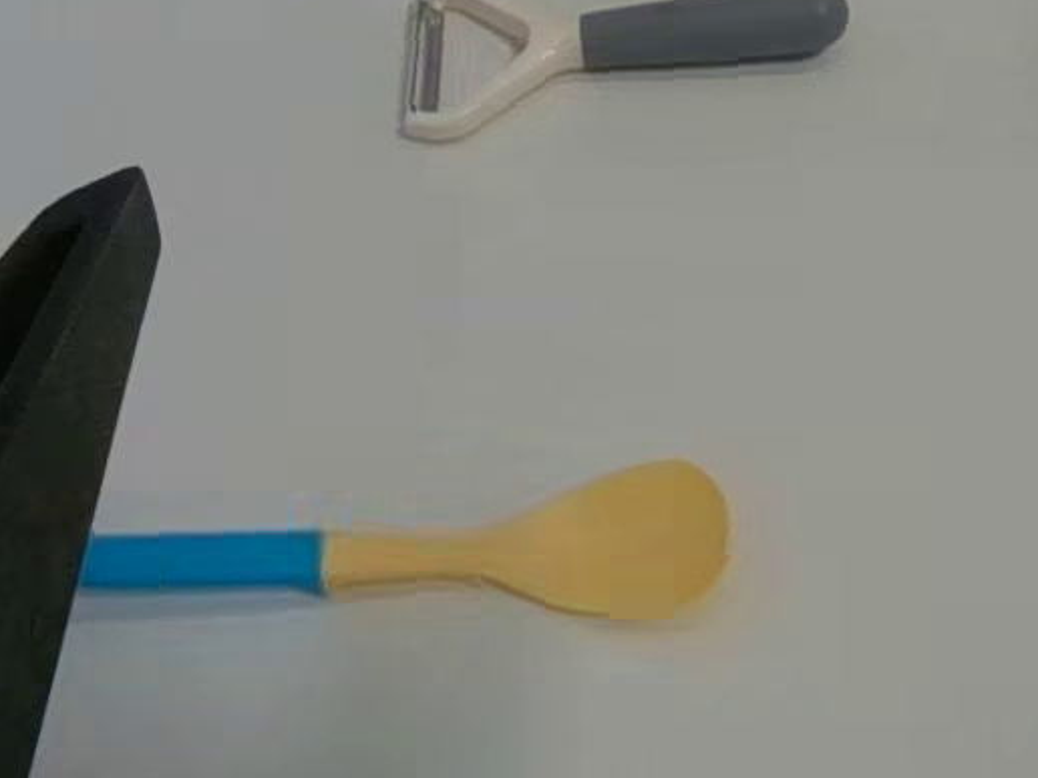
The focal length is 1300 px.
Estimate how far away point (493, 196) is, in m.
0.40
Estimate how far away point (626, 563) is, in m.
0.32
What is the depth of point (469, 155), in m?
0.41
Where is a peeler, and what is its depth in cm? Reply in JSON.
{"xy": [747, 25], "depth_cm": 40.6}
